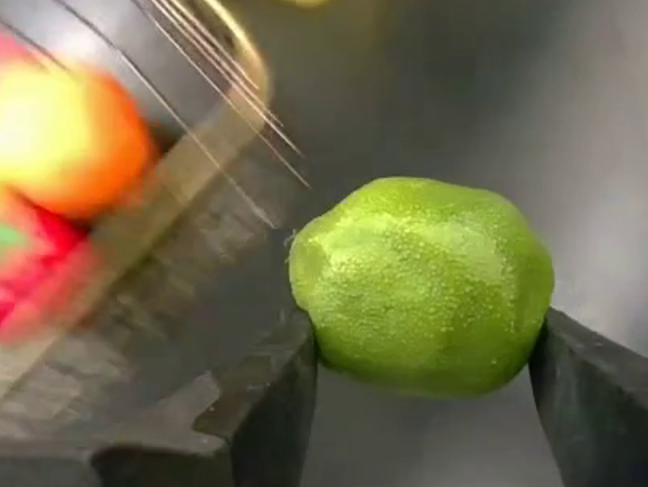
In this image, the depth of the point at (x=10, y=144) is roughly 9.8 in.
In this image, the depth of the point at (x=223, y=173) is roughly 11.4 in.
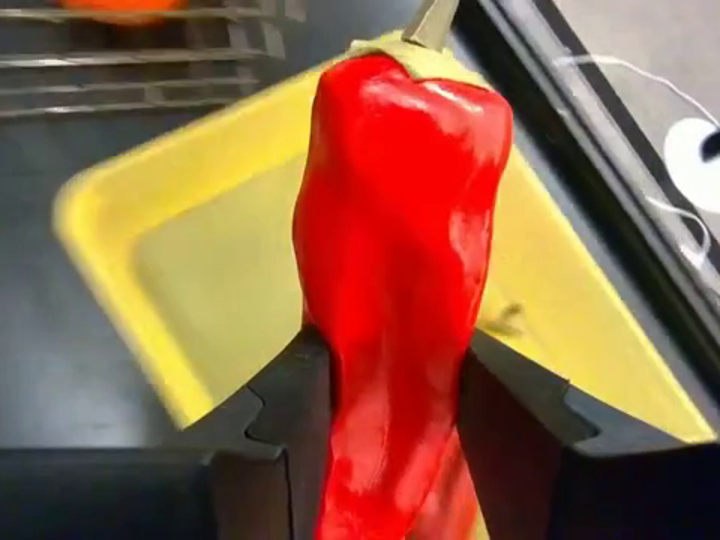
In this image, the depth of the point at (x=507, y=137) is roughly 3.2 in.
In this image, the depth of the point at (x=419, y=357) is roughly 3.5 in.
